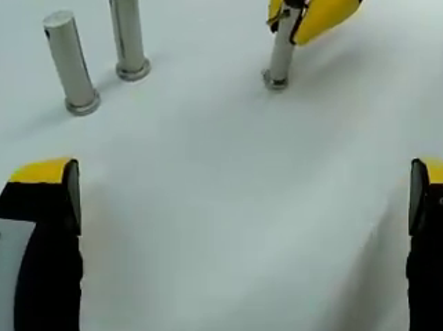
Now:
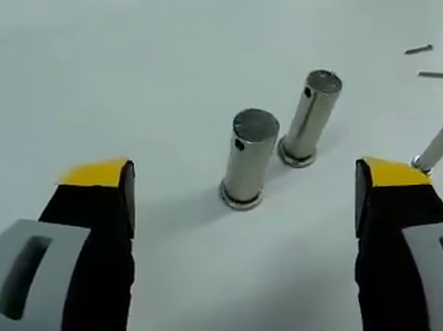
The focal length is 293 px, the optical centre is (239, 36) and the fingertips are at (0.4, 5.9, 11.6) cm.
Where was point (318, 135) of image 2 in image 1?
[141, 44]
